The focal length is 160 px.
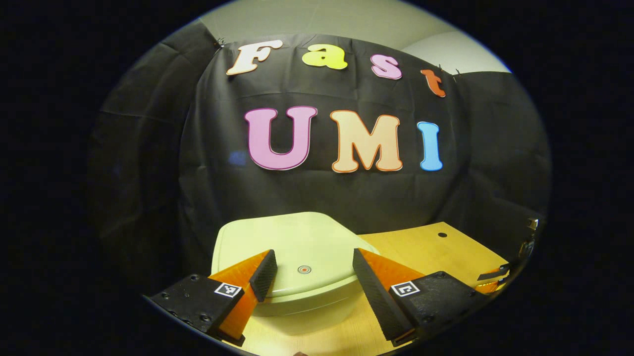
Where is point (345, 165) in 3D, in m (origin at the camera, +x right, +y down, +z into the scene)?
(0.124, -0.066, 0.644)

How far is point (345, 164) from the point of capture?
2.107 ft

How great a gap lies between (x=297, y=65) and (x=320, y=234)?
78.2 centimetres

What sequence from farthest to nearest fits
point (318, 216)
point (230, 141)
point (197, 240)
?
point (197, 240) > point (230, 141) > point (318, 216)

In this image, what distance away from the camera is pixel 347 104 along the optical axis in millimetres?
606

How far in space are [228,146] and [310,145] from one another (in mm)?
361

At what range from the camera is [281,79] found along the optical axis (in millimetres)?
549

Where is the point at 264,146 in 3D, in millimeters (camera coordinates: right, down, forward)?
(-212, -153, 601)

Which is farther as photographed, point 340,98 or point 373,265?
point 340,98

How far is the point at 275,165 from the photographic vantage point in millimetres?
621

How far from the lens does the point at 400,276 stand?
7.5 centimetres

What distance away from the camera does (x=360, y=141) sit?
631 mm

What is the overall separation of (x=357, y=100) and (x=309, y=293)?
751 millimetres

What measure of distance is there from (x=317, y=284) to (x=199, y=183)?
0.750m

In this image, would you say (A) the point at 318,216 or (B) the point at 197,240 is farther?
(B) the point at 197,240

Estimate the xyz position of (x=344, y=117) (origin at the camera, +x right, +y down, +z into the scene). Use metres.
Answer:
(0.121, -0.300, 0.609)

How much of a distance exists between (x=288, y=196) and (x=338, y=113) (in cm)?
45.2

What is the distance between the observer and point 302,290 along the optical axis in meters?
0.104

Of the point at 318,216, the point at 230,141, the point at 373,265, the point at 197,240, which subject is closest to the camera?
the point at 373,265

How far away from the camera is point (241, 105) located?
55.6 cm

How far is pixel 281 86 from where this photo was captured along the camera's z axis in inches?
21.86

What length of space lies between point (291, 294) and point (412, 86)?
3.415 ft

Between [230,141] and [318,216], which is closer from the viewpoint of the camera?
[318,216]
